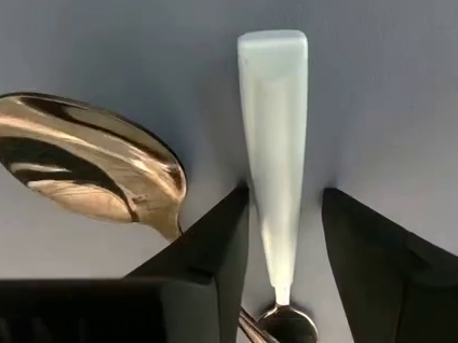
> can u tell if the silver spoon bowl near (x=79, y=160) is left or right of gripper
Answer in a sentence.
Relative to the gripper, the silver spoon bowl is on the left.
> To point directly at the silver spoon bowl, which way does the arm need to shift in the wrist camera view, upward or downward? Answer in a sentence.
As shown by the wrist cam, the gripper reaches the silver spoon bowl in aim by moving up.
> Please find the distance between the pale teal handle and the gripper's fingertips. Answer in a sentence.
The Euclidean distance from the gripper fingertips to the pale teal handle is 0.3 inches.
